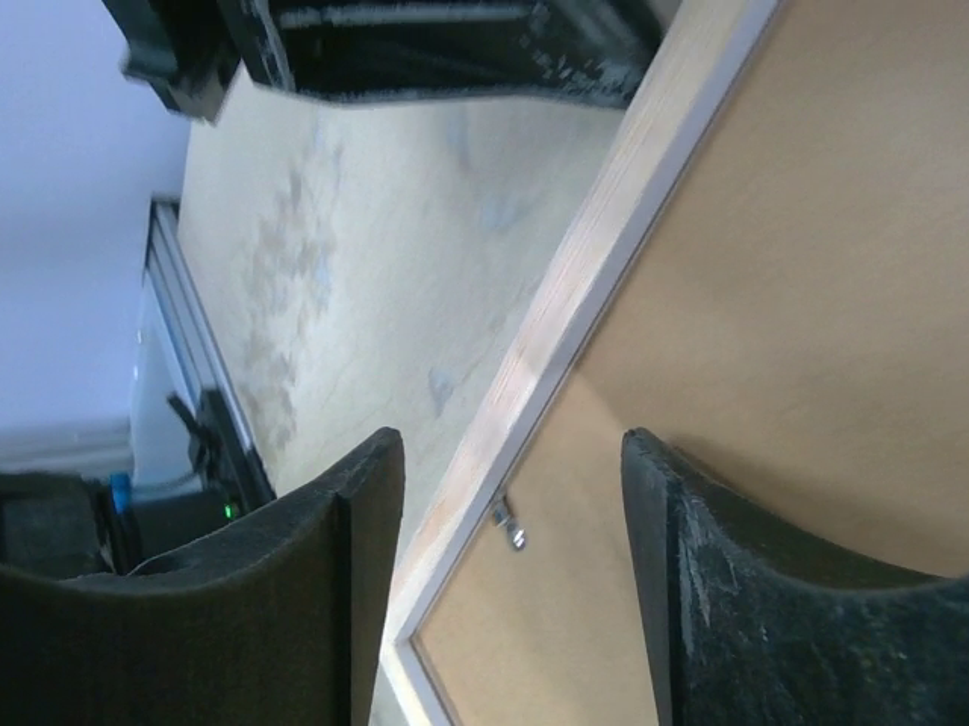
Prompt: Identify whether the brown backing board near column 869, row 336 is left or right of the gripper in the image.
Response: Right

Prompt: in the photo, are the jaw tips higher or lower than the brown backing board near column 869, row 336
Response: Lower

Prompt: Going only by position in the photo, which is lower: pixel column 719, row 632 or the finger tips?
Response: Pixel column 719, row 632

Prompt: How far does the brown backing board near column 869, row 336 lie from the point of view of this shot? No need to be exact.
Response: 5 in

